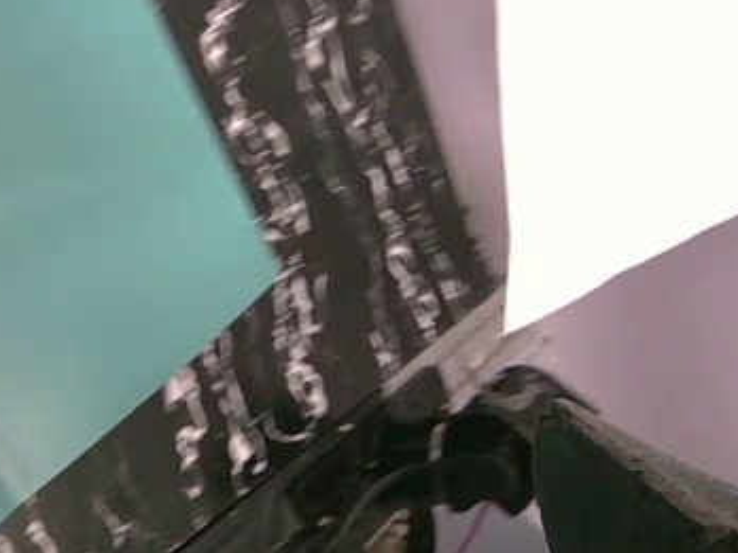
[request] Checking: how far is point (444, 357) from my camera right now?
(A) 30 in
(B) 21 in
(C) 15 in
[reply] (A)
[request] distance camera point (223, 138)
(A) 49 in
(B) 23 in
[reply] (B)
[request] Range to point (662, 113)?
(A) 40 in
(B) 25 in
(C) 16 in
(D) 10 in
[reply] (D)
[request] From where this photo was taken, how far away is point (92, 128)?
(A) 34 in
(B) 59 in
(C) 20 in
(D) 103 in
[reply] (C)
